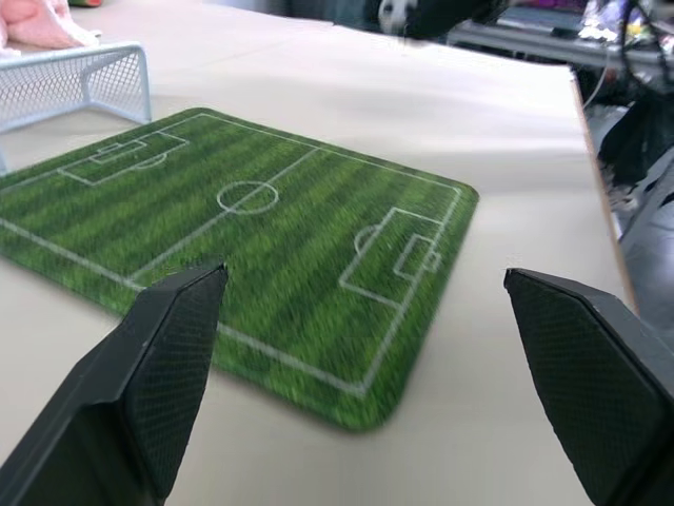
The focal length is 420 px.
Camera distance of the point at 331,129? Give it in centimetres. 34.2 centimetres
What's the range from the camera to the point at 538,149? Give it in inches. 14.2 inches
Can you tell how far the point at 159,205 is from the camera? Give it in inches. 8.8 inches
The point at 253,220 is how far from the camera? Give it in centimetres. 22.1 centimetres
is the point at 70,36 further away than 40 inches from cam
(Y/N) N
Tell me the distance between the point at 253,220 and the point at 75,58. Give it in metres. 0.153 metres
